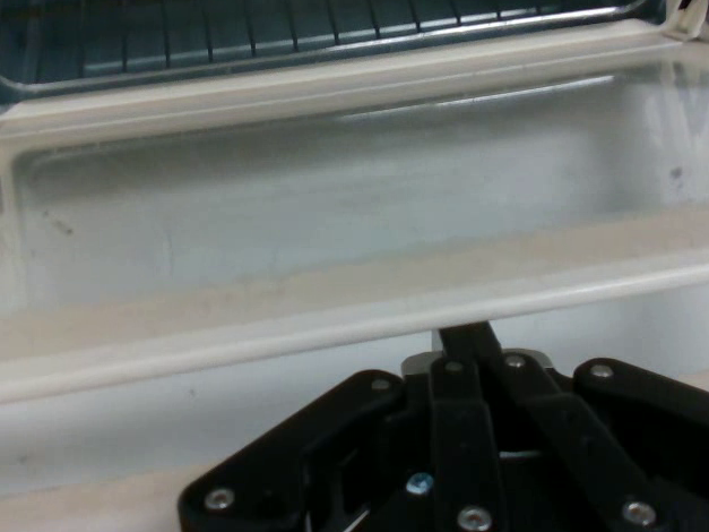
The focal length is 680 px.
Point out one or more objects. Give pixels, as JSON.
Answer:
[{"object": "handle bar", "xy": [331, 335]}]

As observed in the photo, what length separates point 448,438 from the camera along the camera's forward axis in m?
0.11

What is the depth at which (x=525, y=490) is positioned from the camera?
0.359 ft

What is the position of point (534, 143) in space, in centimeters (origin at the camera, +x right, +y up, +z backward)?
(10.4, 7.1, -39.7)

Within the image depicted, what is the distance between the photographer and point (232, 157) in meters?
0.39

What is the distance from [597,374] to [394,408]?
0.145ft

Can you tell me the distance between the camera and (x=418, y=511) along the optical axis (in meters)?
0.11

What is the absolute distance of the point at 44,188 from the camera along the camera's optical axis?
38.0 cm

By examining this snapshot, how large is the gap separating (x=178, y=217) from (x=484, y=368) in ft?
0.89

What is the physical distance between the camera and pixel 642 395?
13.6 centimetres

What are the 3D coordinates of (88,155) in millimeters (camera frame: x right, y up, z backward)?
(-149, 62, -387)

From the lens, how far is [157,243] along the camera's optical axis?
381mm

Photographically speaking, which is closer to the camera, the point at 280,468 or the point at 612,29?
the point at 280,468

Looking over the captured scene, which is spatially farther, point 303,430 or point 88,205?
point 88,205

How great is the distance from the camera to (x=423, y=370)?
158 mm

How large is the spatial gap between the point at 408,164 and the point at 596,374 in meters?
0.26

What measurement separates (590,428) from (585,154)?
1.023 ft

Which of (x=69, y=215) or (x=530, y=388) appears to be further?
(x=69, y=215)
